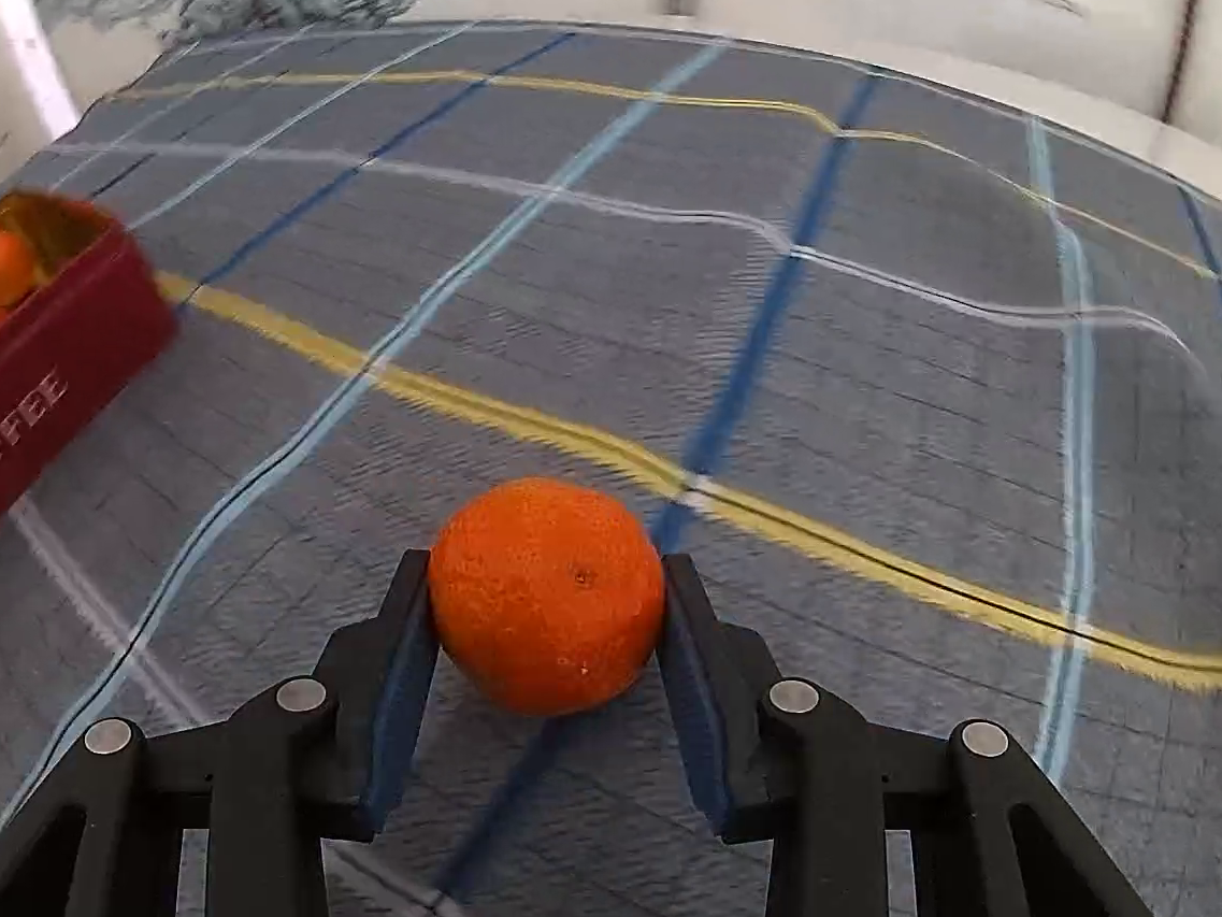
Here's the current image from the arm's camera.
the orange seen at (543, 577) range from camera	98 mm
the orange seen at (543, 577) width across	37 mm
